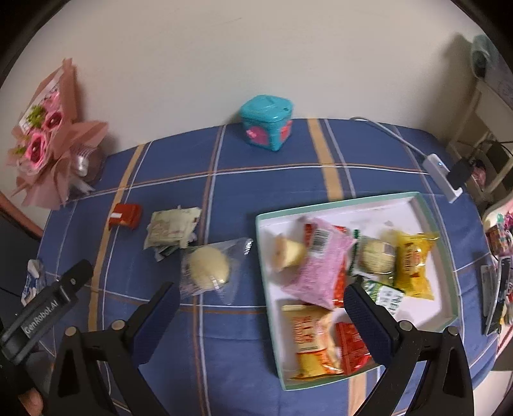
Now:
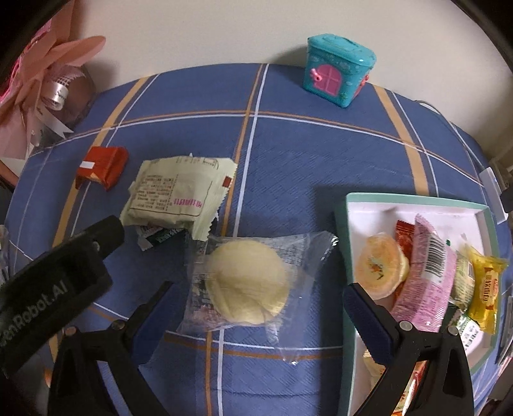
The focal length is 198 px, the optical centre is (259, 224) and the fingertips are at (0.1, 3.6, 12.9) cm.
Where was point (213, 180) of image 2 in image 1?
[188, 220]
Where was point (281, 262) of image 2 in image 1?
[223, 257]
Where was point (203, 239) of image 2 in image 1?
[185, 247]
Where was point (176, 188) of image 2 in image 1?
[171, 225]
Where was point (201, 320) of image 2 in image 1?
[188, 290]
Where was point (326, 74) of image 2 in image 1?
[256, 132]
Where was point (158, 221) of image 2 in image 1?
[164, 242]
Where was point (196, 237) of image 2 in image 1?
[182, 247]
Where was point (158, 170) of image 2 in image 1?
[162, 217]
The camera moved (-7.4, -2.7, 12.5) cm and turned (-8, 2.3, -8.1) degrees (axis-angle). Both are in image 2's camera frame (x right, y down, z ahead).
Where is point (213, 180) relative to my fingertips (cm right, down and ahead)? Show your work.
In image 1: (188, 220)
Lens distortion: too large to triangulate
Depth ≈ 12.7 cm
Right of the camera ≈ -3.1 cm
Down from the camera ≈ -2.9 cm
Offset = (right, down, depth) − fingertips = (-3.1, -2.9, 12.7) − (0.1, 3.6, 12.9) = (-3.2, -6.5, -0.2) cm
Between the fingers? no
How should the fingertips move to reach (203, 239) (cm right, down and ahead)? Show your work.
In image 1: (185, 247)
Lens distortion: small
Corrected for the turn = (185, 247) rotated by (8, -2.3, 8.1) degrees = (175, 208)
Disparity in y = 208 − 239 = -31 px
Pixels from centre = 208 − 224 = -16 px
Depth = (focal length × move down − pixels from centre × move ahead) ÷ disparity = (198 × (-2.7) − (-16) × 12.5) ÷ (-31) = (-534.6 − (-200)) ÷ (-31) = -334.6 ÷ (-31) = 10.8 cm
Right of the camera = (x − centre x) × depth ÷ focal length = (203 − 259) × 10.8 ÷ 198 = -3.1 cm
Down from the camera = (y − centre y) × depth ÷ focal length = (239 − 224) × 10.8 ÷ 198 = 0.8 cm
Offset = (right, down, depth) − fingertips = (-3.1, 0.8, 10.8) − (0.1, 3.6, 12.9) = (-3.2, -2.8, -2.1) cm
Between the fingers? no
